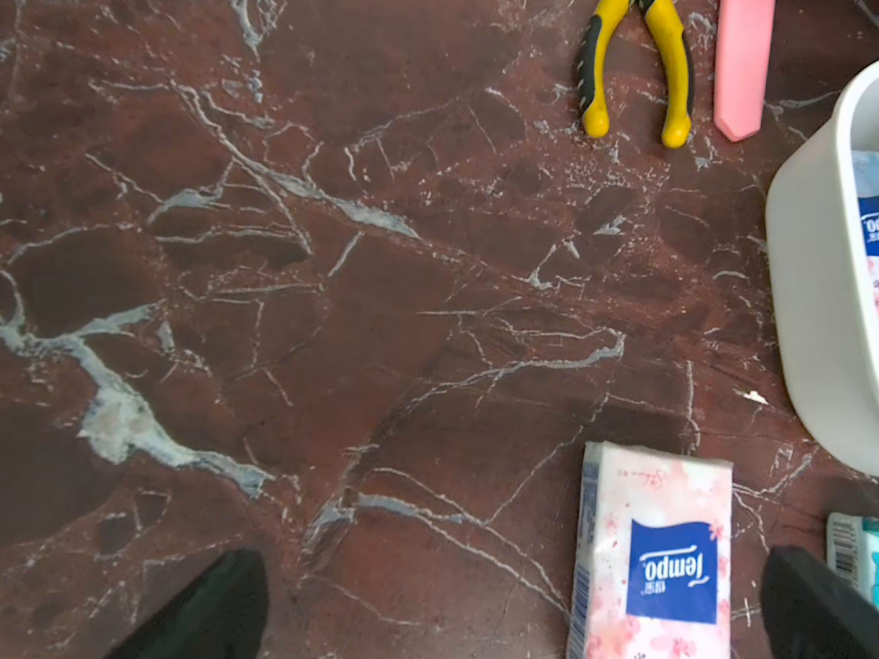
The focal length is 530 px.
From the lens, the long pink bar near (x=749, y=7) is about 10.9 inches away.
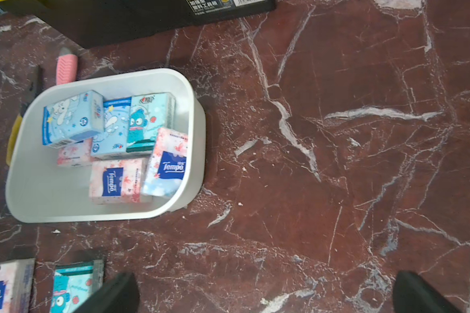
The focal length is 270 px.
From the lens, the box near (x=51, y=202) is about 14.4 inches away.
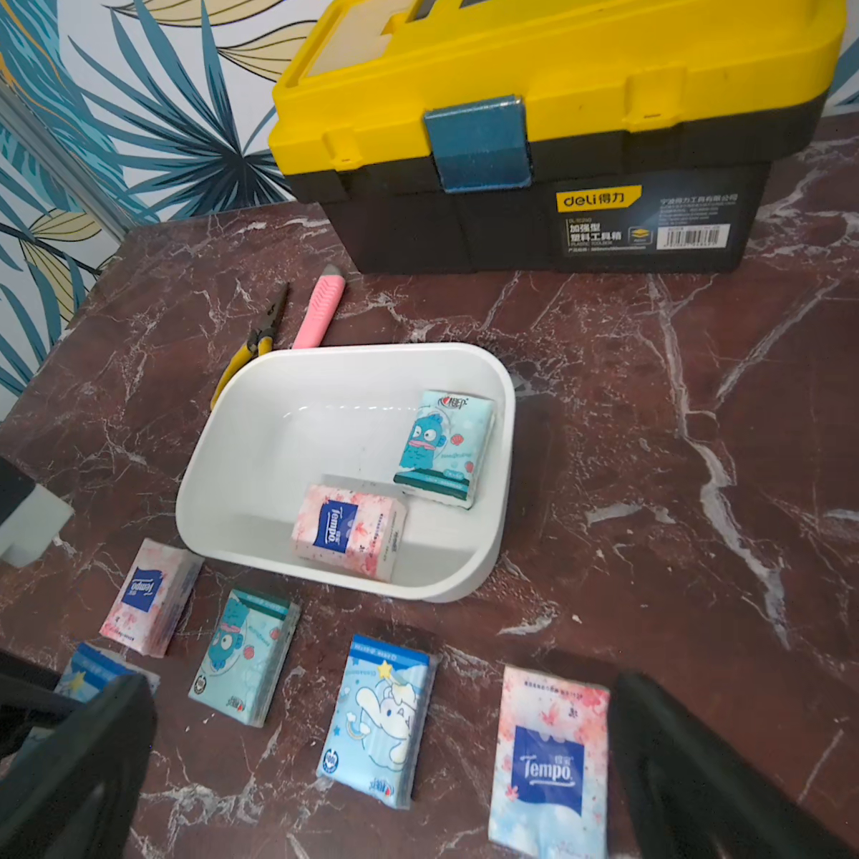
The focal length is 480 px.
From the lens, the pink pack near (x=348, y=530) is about 13.3 inches away.
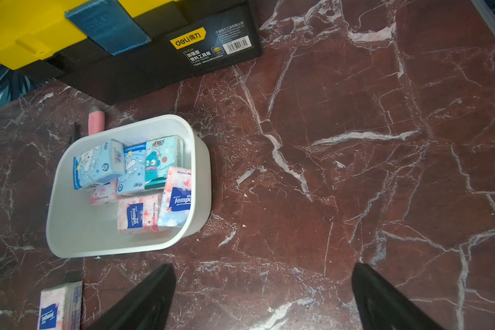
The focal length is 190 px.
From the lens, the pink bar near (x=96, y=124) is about 14.6 inches away.
